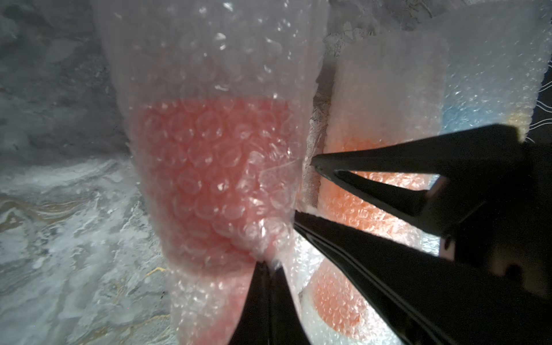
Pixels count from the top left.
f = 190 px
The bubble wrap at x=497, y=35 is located 10.8in from the end effector's fingertips.
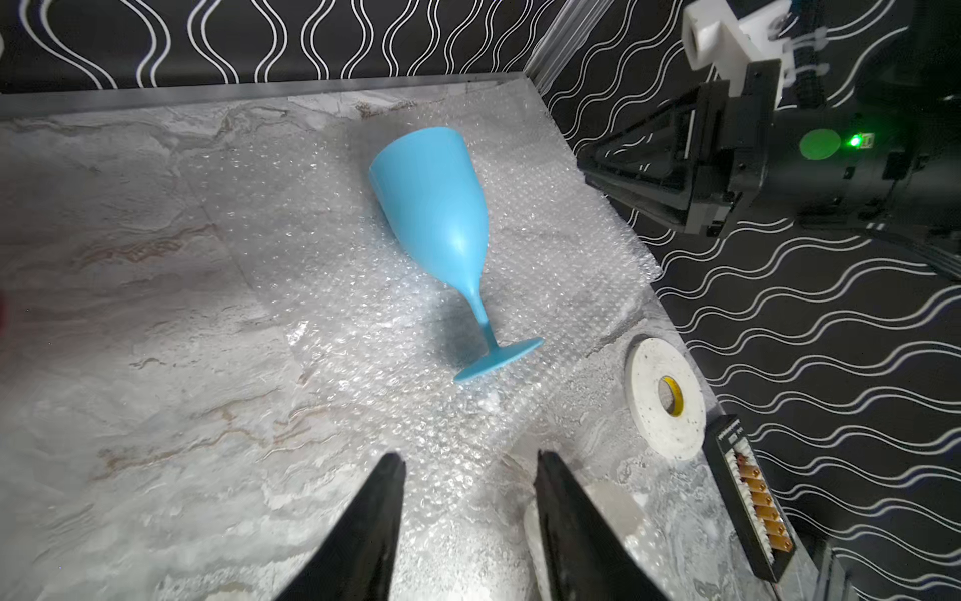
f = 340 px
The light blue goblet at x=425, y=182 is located 7.5in from the end effector's fingertips.
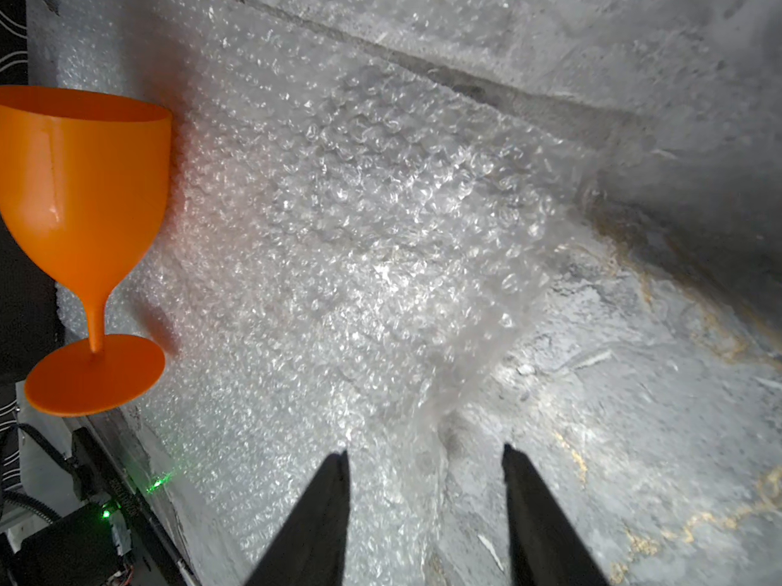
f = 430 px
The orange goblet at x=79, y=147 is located 9.1in from the end effector's fingertips.
